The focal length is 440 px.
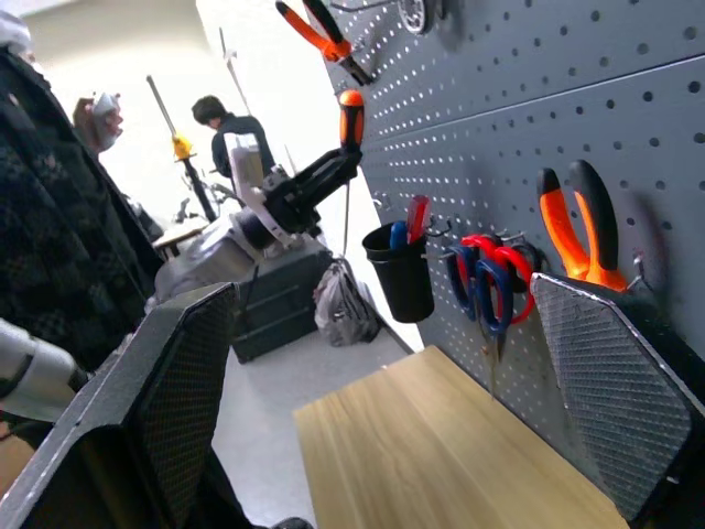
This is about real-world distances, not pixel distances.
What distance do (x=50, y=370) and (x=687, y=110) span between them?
53.6 centimetres

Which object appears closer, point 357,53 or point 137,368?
point 137,368

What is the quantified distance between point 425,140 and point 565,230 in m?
0.272

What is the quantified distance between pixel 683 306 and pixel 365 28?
445mm

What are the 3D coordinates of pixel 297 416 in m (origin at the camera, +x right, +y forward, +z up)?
(-0.088, 0.769, -0.268)

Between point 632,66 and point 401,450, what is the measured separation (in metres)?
0.520

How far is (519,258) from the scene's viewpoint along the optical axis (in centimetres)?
35.6

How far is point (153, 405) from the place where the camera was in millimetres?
62

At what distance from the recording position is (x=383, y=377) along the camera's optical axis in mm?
777

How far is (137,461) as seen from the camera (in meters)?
0.061

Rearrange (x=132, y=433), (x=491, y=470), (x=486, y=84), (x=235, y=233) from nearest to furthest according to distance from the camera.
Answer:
(x=132, y=433) → (x=486, y=84) → (x=235, y=233) → (x=491, y=470)

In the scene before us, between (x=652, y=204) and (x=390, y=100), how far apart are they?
35.5 centimetres

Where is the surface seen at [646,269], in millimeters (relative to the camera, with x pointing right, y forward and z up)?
(200, 289, -3)

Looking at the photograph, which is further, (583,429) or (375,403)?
(375,403)

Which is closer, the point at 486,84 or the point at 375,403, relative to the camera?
the point at 486,84

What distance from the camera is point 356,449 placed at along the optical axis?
636mm

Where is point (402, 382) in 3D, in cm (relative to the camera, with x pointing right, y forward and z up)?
(9.4, 74.2, -20.2)

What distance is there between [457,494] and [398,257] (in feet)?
0.924

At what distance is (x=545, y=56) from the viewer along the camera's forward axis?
29.5 cm

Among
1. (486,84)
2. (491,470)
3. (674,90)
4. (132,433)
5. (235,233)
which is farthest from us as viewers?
(491,470)

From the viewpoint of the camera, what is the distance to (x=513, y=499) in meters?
0.466

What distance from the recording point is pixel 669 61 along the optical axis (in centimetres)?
22.1

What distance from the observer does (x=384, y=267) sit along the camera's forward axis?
500 mm
